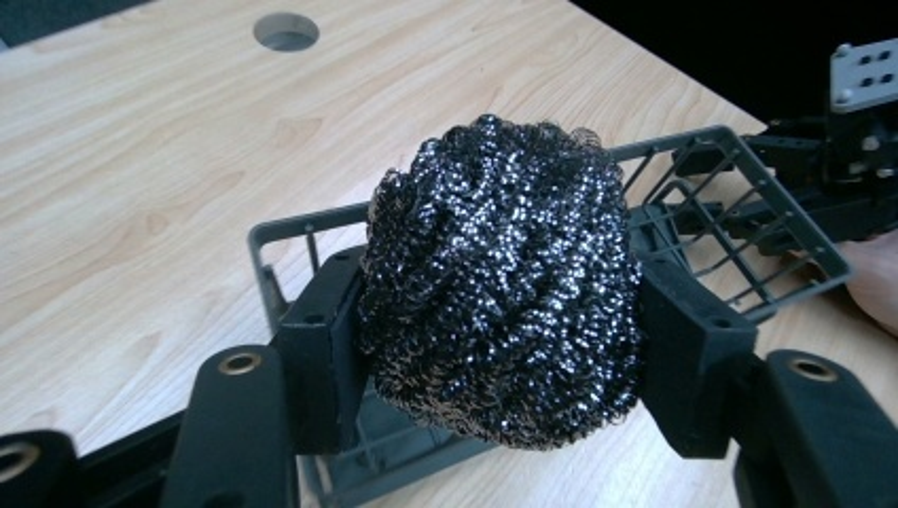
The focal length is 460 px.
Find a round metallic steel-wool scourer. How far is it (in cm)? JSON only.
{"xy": [500, 341], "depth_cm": 7.1}
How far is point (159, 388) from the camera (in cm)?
21.9
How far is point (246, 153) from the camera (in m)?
0.294
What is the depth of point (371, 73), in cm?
35.1
